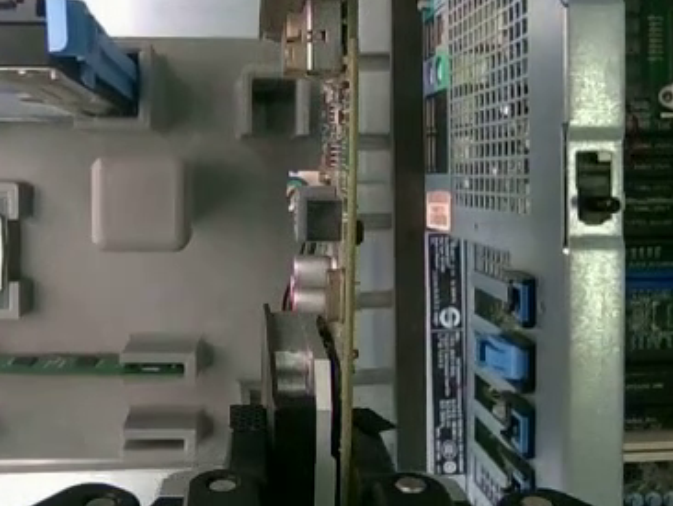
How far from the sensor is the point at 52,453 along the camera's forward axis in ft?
1.15

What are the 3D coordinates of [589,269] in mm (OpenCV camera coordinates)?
(69, 4, 206)

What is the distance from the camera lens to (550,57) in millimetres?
208

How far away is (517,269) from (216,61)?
0.19 meters

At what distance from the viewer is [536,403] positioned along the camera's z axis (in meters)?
0.23

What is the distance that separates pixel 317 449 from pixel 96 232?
113 mm

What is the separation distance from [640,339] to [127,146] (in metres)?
0.27

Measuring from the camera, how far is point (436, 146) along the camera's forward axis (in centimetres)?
33.2

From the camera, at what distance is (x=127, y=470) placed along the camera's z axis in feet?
1.20

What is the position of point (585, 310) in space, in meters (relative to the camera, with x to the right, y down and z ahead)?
(0.068, 0.015, 0.207)

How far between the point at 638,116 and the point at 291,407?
0.948 ft

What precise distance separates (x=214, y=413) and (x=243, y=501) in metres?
0.27

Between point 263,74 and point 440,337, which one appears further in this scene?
point 440,337

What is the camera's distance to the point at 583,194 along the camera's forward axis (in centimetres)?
20.4

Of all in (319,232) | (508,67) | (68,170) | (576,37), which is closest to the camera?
(319,232)

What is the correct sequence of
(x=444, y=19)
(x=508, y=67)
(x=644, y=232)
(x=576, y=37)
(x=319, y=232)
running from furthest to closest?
(x=644, y=232) → (x=444, y=19) → (x=508, y=67) → (x=576, y=37) → (x=319, y=232)

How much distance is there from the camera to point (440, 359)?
1.191ft

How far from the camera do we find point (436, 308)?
0.36m

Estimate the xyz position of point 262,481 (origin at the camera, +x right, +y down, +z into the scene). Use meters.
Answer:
(-0.012, 0.035, 0.112)

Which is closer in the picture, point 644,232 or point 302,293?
point 302,293

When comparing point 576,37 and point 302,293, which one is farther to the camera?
point 576,37

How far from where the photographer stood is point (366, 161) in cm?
36.7

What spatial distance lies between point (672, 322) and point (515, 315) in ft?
0.57
